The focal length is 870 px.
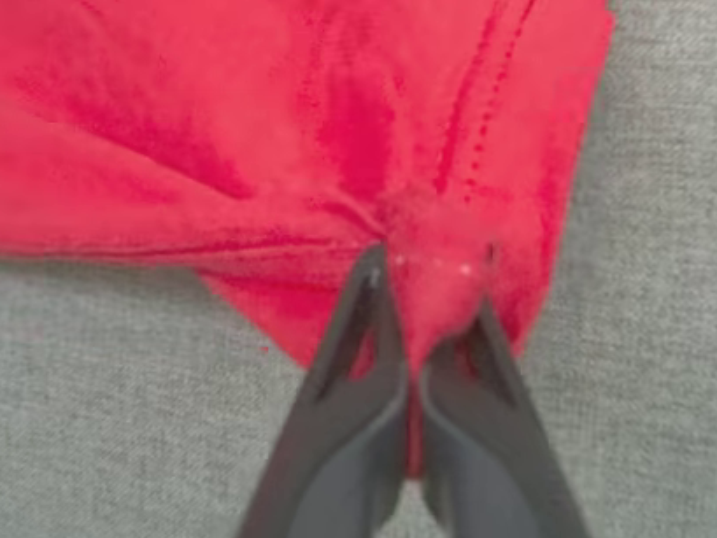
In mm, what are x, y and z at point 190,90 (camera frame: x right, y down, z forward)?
(-33, -35, 168)

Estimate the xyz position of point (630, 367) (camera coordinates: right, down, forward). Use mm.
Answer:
(47, 17, 148)

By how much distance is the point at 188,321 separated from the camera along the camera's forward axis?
0.178 m

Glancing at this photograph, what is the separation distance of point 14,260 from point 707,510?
0.149 meters

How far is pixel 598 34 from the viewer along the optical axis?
14.5 cm

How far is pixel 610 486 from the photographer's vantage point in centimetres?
14.8

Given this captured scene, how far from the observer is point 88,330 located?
18.8cm

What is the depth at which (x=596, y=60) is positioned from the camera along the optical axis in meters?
0.144

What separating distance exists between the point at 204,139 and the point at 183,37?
23mm

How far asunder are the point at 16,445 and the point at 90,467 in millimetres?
21

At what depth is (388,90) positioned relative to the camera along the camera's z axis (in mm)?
148

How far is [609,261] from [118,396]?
0.345 feet

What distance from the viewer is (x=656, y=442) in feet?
0.479

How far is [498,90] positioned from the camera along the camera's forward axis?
140 millimetres

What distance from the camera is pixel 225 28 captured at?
0.550ft

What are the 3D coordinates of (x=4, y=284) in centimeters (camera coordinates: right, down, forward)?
(-8.0, 0.3, 19.6)
